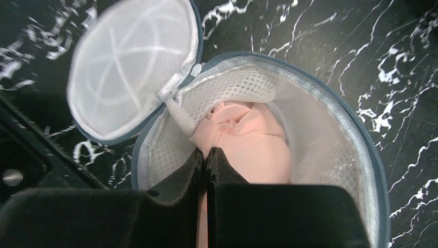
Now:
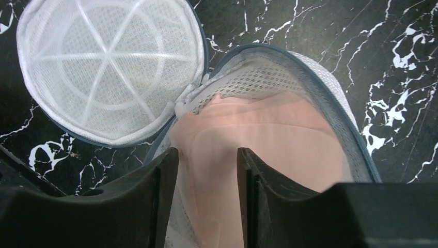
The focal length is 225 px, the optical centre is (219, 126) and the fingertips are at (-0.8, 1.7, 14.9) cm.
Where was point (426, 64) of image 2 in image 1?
[408, 79]
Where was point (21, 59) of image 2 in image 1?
[71, 71]
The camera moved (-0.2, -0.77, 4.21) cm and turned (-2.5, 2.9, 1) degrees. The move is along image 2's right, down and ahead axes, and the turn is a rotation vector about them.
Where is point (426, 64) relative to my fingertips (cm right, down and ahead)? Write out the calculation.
Same point in image 1: (408, 79)
Lens distortion: small
Corrected for the turn = (408, 79) rotated by (2.5, -2.9, -1) degrees = (390, 68)
Disparity in x = 390 - 426 = -36 px
Pixels from centre = 390 - 219 = 171 px
Depth = (focal length * move right - pixels from centre * move ahead) / disparity = (225 * (-0.2) - 171 * 4.21) / (-36) = (-45 - 719.91) / (-36) = -764.91 / (-36) = 21.2 cm
Right of the camera ≈ 19.8 cm
Down from the camera ≈ -5.9 cm
From the fingertips = (right, down, depth) - fingertips = (19.8, -5.9, 21.2) - (-0.8, 1.7, 14.9) = (20.6, -7.6, 6.3) cm
Would the fingertips close on that exact spot? no
